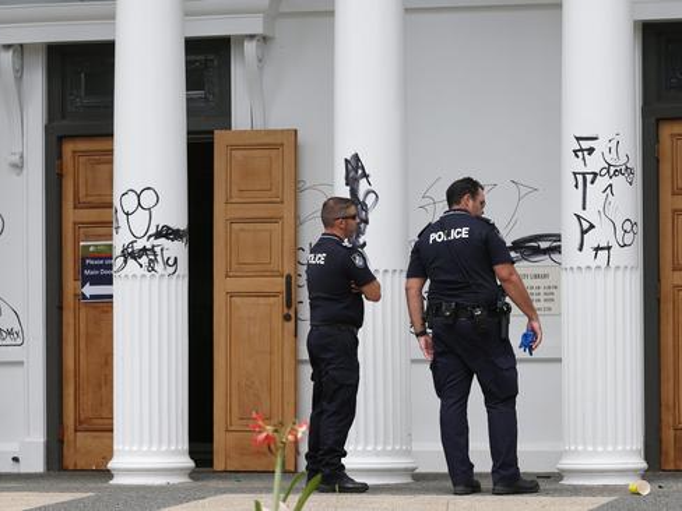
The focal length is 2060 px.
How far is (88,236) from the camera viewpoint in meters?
17.2

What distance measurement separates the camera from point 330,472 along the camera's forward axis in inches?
509

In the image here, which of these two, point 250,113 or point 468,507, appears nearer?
point 468,507

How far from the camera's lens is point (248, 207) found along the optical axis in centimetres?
1663

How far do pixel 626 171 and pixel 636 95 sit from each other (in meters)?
2.48

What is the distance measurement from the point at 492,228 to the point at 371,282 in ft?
2.74

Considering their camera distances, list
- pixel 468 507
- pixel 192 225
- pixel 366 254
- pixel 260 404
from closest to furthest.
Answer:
1. pixel 468 507
2. pixel 366 254
3. pixel 260 404
4. pixel 192 225

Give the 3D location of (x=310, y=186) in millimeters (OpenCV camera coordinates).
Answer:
(-244, -563, 16733)

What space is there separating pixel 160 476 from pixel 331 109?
3.79 meters

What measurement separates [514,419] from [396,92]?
2.73 meters

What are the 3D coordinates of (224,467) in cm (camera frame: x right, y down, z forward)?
(-94, 171, 1655)

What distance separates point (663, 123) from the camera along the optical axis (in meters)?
16.4

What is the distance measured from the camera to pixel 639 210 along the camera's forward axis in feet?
50.5

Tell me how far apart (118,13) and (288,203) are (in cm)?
254

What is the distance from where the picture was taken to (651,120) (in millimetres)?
16305

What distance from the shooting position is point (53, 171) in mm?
17250

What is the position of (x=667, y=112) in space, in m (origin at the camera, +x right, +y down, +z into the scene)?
(2.57, -1.13, 16.28)

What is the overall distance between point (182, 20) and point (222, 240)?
2492 millimetres

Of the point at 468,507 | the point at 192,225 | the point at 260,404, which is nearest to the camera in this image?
the point at 468,507

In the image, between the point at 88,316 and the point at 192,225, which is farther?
the point at 192,225

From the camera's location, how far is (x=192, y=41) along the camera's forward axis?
17.0 m

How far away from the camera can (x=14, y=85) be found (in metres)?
17.1

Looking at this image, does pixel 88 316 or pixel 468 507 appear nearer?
pixel 468 507
